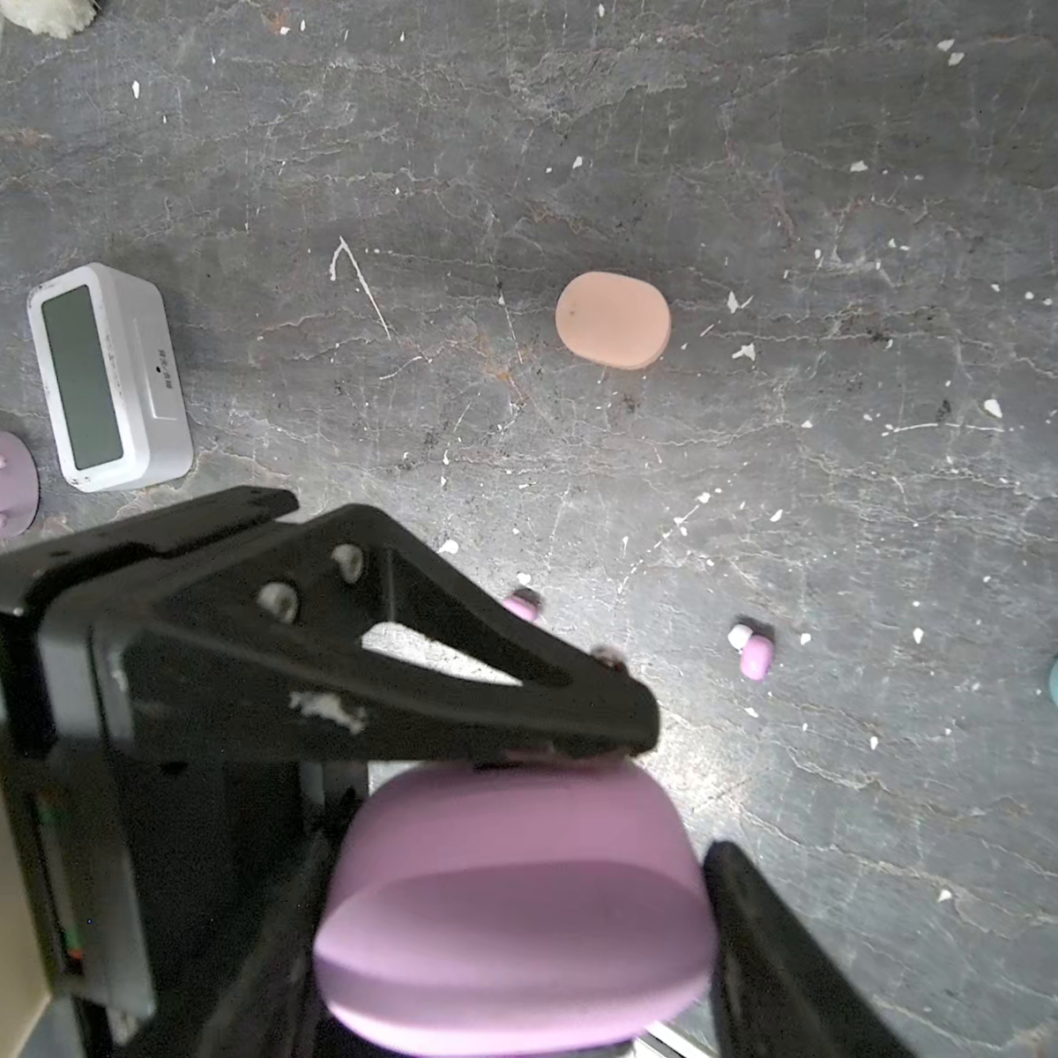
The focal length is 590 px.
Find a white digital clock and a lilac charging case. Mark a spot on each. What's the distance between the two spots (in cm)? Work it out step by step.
White digital clock: at (96, 310), depth ≈ 39.0 cm
Lilac charging case: at (519, 931), depth ≈ 8.0 cm
Gap across the image ≈ 33.3 cm
Depth gap = 39.0 - 8.0 = 31.0 cm
Distance = √(gap across the image² + depth gap²) = √(33.3² + 31.0²) = 45.5 cm
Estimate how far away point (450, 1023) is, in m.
0.08
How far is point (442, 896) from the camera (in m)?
0.08
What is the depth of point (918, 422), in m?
0.28
